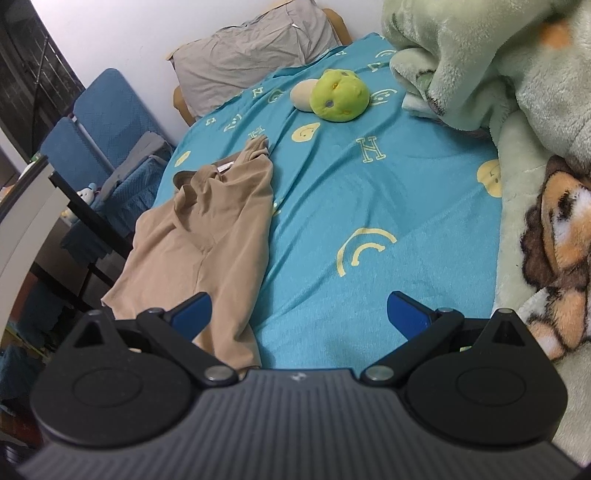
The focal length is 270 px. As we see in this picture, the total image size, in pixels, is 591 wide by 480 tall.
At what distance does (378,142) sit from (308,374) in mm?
429

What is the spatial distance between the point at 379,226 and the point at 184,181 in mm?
427

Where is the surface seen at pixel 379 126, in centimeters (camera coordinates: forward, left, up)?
(43.7, -13.5, 17.7)

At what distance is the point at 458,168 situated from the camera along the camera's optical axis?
31.3 centimetres

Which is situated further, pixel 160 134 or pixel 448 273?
pixel 160 134

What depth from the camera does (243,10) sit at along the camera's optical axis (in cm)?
91.2

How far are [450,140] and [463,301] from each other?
0.255 metres

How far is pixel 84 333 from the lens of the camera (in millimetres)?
63

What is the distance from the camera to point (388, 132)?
43.2cm

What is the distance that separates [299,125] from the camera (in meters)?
0.570

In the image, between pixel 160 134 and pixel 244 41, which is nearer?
pixel 244 41

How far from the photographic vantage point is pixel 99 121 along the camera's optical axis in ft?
3.579

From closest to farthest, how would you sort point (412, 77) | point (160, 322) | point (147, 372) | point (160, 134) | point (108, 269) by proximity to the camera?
point (147, 372), point (160, 322), point (412, 77), point (160, 134), point (108, 269)

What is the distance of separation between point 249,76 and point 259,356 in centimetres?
100.9

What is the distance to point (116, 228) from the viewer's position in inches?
43.07

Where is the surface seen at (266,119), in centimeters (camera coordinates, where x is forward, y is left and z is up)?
(66.4, 8.6, 28.2)

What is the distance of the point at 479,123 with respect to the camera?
0.266 metres

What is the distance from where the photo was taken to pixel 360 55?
786 millimetres

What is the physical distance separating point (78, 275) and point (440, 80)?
87.46 inches

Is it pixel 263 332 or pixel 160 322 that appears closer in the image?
pixel 160 322

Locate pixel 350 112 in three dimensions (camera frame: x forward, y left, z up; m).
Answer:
(0.513, -0.100, 0.236)

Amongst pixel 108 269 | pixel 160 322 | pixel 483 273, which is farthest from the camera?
pixel 108 269

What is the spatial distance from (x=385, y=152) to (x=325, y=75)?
0.236m
